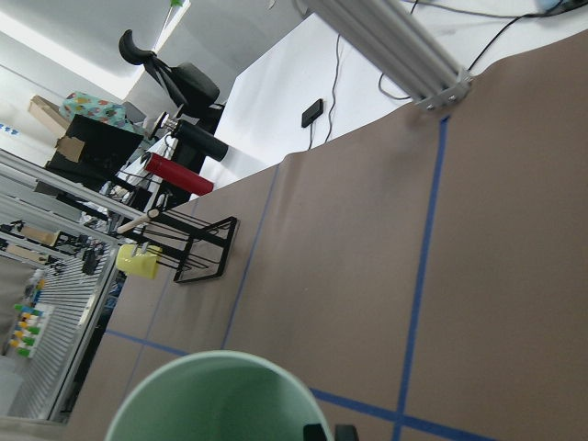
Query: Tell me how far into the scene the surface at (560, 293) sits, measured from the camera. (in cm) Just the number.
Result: 34.2
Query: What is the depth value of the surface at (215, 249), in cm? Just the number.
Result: 81.9
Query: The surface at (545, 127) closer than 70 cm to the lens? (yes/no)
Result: yes
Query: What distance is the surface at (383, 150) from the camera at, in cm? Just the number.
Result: 58.1
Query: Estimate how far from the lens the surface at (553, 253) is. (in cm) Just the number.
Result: 36.0
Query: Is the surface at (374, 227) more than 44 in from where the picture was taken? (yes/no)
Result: no
